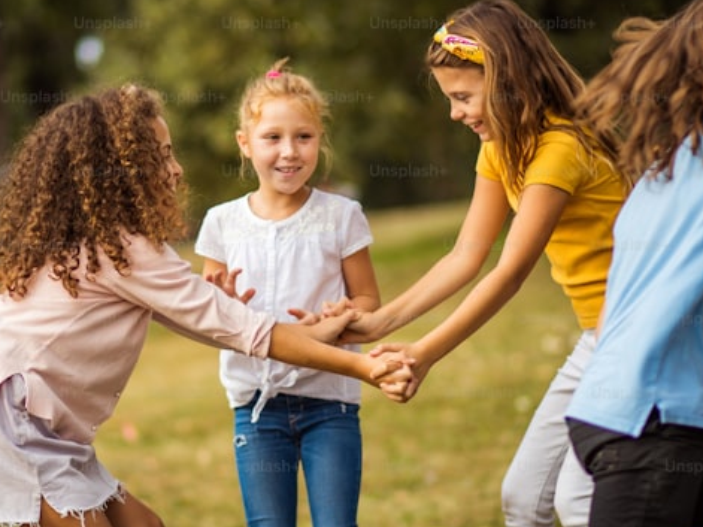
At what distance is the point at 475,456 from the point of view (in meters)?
8.80

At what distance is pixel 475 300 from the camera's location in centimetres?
410

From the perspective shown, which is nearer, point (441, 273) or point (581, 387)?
point (581, 387)

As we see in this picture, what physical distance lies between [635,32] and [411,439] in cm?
580

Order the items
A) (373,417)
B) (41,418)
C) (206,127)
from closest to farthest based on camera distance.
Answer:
(41,418) < (373,417) < (206,127)

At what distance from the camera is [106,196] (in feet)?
12.9

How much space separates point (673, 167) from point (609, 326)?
0.39 meters

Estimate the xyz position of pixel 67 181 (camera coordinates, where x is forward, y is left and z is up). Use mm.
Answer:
(3963, 785, 227)

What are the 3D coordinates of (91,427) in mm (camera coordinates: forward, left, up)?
(3986, 723, -457)

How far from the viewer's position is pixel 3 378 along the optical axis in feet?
12.4

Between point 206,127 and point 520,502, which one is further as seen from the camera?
point 206,127

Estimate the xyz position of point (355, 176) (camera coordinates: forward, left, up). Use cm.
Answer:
(3514, -10, 210)

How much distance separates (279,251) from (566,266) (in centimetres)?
86

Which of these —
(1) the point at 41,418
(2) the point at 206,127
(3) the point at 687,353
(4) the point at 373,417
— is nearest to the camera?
(3) the point at 687,353

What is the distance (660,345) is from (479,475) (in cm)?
523

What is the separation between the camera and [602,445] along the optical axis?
3.27m

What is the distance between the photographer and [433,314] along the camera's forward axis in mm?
13344

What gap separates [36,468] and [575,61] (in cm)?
1531

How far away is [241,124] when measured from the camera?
458 cm

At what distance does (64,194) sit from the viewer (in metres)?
3.94

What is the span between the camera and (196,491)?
8.58 meters

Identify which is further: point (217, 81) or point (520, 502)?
point (217, 81)

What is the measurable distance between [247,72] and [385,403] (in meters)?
20.8
